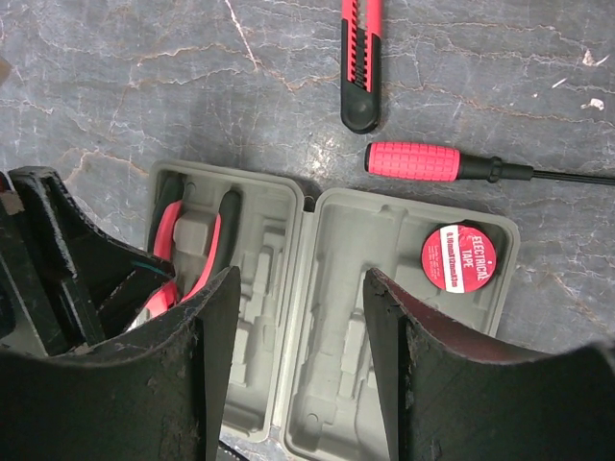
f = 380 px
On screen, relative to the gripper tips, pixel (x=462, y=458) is lower.
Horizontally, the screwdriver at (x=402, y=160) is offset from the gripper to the right.
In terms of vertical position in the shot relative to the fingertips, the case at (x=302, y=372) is further down.
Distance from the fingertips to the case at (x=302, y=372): 16.9 cm.
